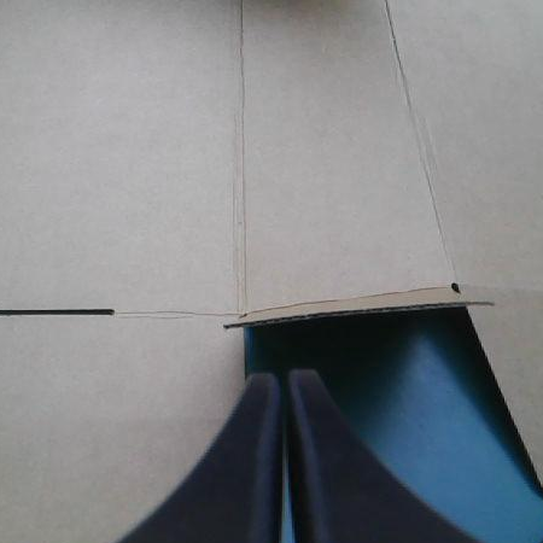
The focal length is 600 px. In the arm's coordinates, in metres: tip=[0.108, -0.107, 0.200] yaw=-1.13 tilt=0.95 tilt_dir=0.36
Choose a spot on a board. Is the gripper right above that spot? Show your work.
Board: pixel (89, 181)
Going straight down, the gripper lands at: (244, 532)
Offset right in the picture ~ -0.084 m
Offset up in the picture ~ 0.170 m
Picture right, in the arm's axes = (cos(yaw), sin(yaw)) = (cos(-1.13), sin(-1.13)) = (0.427, -0.904)
Picture up, in the arm's axes = (-sin(yaw), cos(yaw)) = (0.904, 0.427)
Move = offset right * picture right + offset up * picture up = -0.084 * (0.427, -0.904) + 0.170 * (0.904, 0.427) = (0.118, 0.149) m
New position = tip + move = (0.108, -0.107) + (0.118, 0.149) = (0.226, 0.042) m
Length of the move = sqrt(0.118**2 + 0.149**2) = 0.190 m
Lined up (within 0.02 m)? 0.190 >= 0.02, so no
